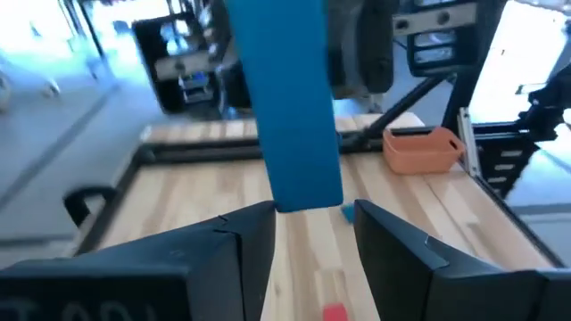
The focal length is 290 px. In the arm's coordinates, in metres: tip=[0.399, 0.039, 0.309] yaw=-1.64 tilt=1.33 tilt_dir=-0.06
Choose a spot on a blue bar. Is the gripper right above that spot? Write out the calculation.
Blue bar: at (294, 107)
Spot straight below the gripper: (315, 213)
Error right in the picture ≈ -0.007 m
Error up in the picture ≈ 0.005 m
Picture right, in the arm's axes = (cos(yaw), sin(yaw)) = (cos(-1.64), sin(-1.64)) = (-0.069, -0.998)
Picture up, in the arm's axes = (-sin(yaw), cos(yaw)) = (0.998, -0.069)
Move = error right · picture right + error up · picture up = -0.007 · (-0.069, -0.998) + 0.005 · (0.998, -0.069) = (0.005, 0.007) m
Goal = tip + move = (0.399, 0.039) + (0.005, 0.007) = (0.404, 0.046) m
Distance to move = √(0.005² + 0.007²) = 0.009 m
Lined up (within 0.02 m)? 0.009 < 0.02, so yes
